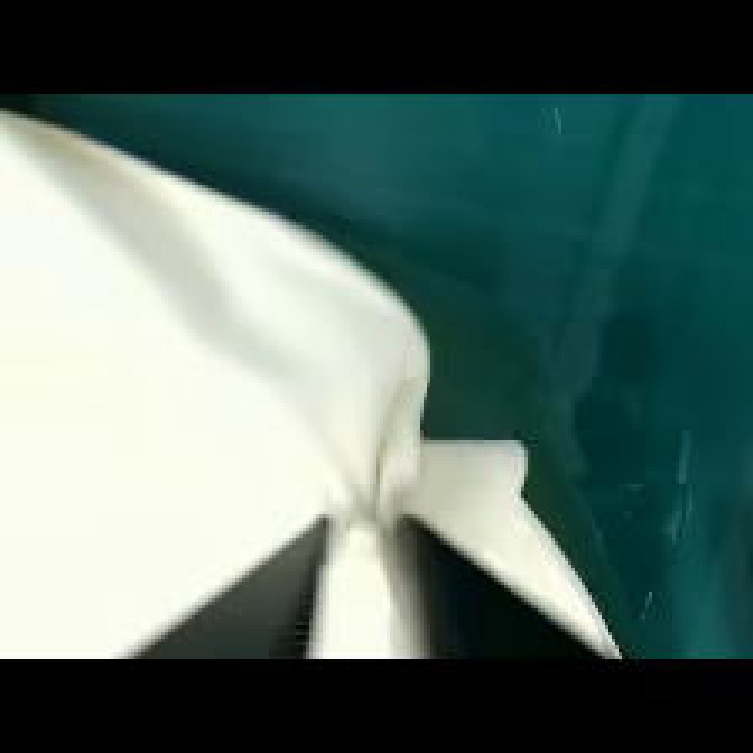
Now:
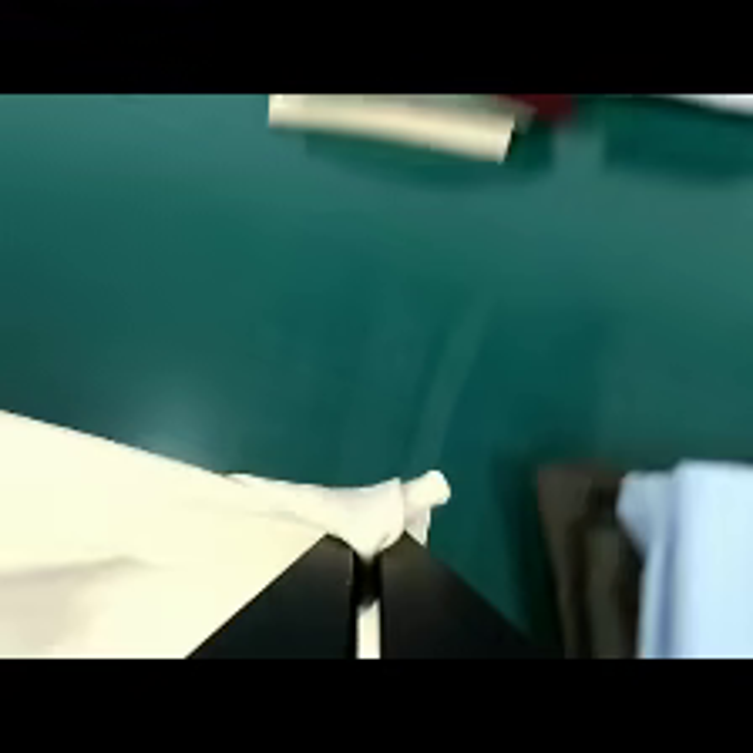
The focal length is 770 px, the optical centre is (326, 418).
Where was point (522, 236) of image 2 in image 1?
out of view
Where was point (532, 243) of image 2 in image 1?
out of view
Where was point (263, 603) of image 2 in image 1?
on the gripper
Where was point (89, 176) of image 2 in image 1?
out of view
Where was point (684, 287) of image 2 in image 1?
out of view
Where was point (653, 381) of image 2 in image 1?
out of view
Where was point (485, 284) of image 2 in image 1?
out of view
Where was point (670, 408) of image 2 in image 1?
out of view
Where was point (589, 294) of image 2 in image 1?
out of view
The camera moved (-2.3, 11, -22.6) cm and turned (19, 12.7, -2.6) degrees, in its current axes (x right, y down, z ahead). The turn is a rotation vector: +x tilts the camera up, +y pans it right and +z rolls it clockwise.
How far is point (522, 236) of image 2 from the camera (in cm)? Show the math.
In image 1: out of view, so can't triangulate
Estimated depth ~ 55.7 cm
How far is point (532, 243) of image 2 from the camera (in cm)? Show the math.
In image 1: out of view, so can't triangulate
Estimated depth ~ 55.4 cm
